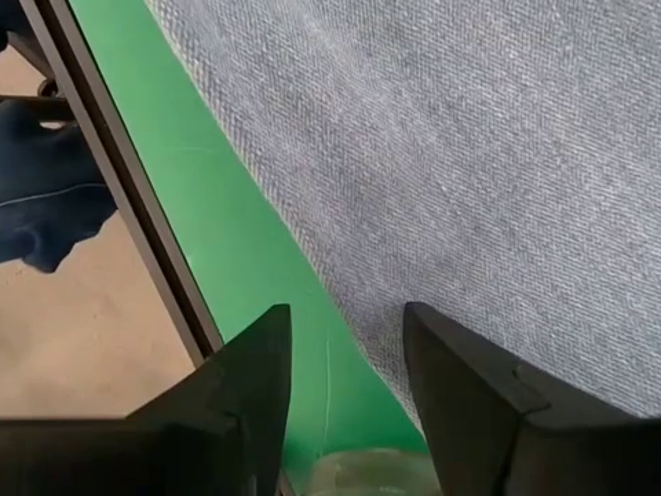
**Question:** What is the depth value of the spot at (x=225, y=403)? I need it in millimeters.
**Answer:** The spot at (x=225, y=403) sits about 60 millimeters away.

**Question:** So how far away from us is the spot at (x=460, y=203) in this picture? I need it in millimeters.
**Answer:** Roughly 125 millimeters.

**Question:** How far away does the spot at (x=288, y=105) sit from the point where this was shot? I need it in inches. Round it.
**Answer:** The depth is 5 inches.

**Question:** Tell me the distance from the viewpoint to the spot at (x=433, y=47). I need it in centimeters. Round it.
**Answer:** 12 centimeters from the camera.

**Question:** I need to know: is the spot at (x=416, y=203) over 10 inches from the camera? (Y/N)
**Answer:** N

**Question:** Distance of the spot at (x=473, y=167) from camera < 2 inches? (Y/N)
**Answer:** N

